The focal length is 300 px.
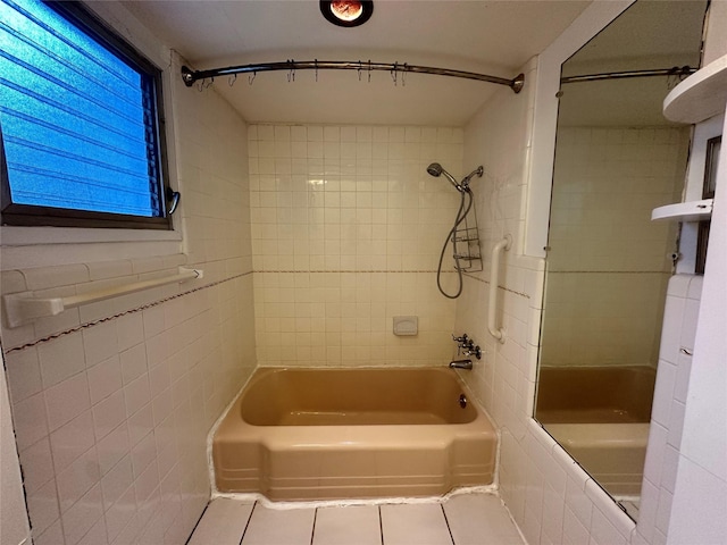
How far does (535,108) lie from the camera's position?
1.29 metres

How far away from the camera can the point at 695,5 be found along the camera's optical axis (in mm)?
746

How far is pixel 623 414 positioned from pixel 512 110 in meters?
1.43

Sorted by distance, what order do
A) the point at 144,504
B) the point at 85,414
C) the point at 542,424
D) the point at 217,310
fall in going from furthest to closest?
the point at 217,310 > the point at 542,424 > the point at 144,504 > the point at 85,414

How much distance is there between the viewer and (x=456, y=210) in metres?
2.20

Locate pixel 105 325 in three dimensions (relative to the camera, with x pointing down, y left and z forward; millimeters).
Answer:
(158, 774, 886)

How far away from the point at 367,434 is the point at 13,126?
168 centimetres

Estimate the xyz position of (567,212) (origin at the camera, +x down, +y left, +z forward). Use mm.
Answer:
(-264, -903, 1310)

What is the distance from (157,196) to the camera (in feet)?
3.97

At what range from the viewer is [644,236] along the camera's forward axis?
1.10 m

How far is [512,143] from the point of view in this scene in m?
1.46

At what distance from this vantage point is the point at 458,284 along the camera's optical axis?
2.23 meters

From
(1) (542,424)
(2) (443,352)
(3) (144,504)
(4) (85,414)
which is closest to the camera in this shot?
(4) (85,414)

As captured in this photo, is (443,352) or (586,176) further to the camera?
(443,352)

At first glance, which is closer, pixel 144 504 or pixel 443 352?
pixel 144 504

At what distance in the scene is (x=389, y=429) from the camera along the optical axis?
1.56m

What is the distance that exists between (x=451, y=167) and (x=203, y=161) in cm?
160

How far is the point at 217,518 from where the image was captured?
4.66 ft

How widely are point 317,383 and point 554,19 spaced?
7.81ft

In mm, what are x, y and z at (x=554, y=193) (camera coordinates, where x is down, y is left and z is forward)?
(-344, -835, 1290)

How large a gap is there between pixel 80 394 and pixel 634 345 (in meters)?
2.04

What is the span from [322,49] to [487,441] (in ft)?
6.63
